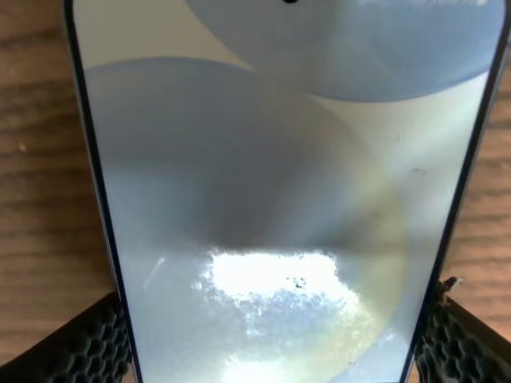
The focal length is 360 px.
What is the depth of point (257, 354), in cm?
9.3
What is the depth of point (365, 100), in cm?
6.6
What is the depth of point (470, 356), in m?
0.070
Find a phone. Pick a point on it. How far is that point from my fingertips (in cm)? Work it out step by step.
Where the fingertips would meet: at (256, 312), depth ≈ 9.5 cm
Phone: at (286, 101), depth ≈ 6.6 cm
Ahead = object depth − fingertip depth = 6.6 − 9.5 = -2.9 cm
Right of the fingertips ≈ 0.6 cm
Down from the fingertips ≈ -4.9 cm
Straight-line distance = √(ahead² + right² + down²) = √((-2.9)² + 0.6² + (-4.9)²) = 5.7 cm
